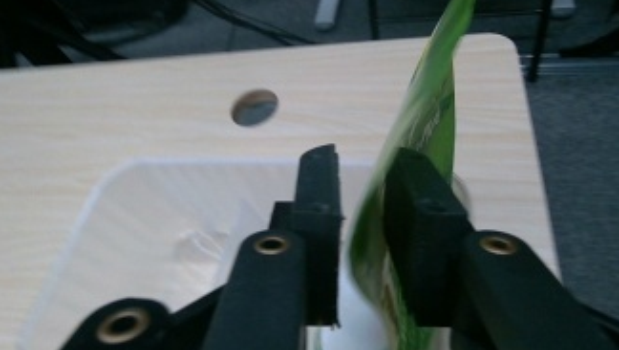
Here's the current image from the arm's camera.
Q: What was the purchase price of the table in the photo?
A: The price of the table cannot be determined from the photo.
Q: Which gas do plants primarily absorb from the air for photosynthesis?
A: Carbon dioxide
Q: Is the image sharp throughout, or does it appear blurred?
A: Somewhat blurred
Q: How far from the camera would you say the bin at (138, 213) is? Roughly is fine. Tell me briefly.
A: Maybe 31 cm.
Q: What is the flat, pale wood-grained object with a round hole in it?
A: A table or desk top
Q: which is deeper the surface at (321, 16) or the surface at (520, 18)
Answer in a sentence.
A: It would be the surface at (321, 16).
